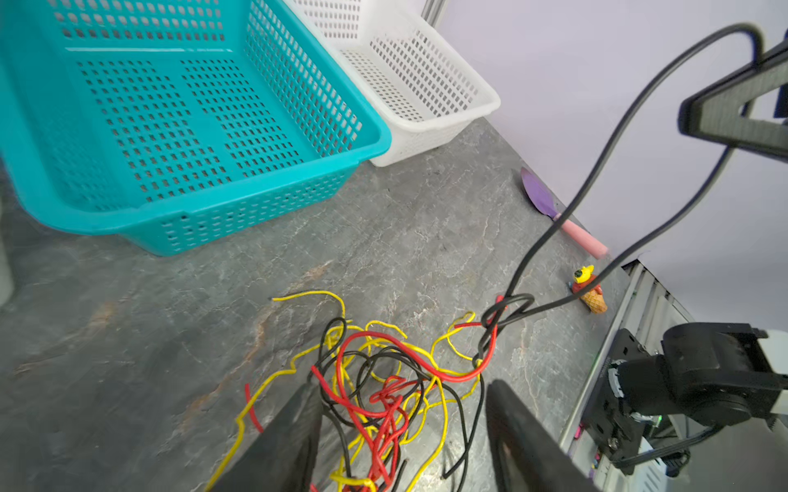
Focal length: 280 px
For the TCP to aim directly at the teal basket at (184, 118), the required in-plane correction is 0.251 m to the left and 0.063 m up.
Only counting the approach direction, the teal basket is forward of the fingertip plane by 0.298 m.
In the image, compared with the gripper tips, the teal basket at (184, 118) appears higher.
